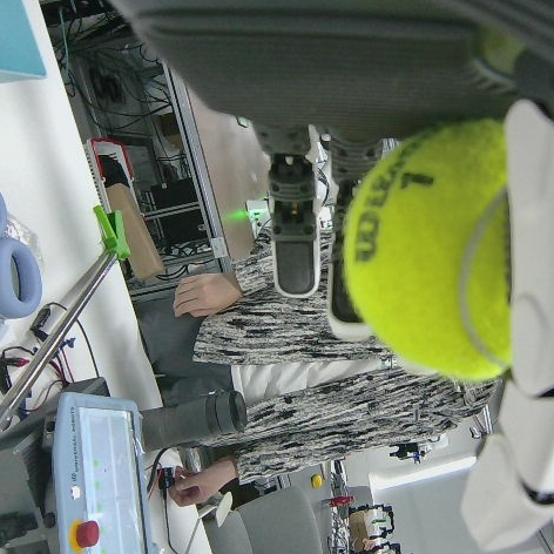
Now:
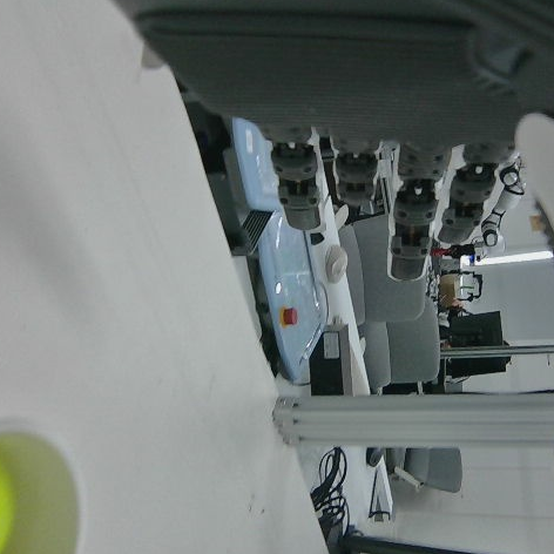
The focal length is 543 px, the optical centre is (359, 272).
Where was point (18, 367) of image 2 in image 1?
out of view
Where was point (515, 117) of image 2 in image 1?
on the gripper
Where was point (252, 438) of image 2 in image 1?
out of view
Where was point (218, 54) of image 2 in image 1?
on the gripper
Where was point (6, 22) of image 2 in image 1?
out of view
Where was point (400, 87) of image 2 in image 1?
on the gripper
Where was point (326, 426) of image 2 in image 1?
out of view
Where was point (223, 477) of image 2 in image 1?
out of view
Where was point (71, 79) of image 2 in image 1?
out of view
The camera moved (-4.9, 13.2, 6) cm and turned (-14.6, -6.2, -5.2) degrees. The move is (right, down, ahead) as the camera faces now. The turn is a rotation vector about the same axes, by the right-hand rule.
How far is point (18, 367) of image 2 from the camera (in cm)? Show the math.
In image 1: out of view, so can't triangulate
Depth ≈ 36.5 cm
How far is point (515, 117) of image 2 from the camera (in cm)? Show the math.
In image 1: it moves with the camera, so can't triangulate
Depth ≈ 9.6 cm
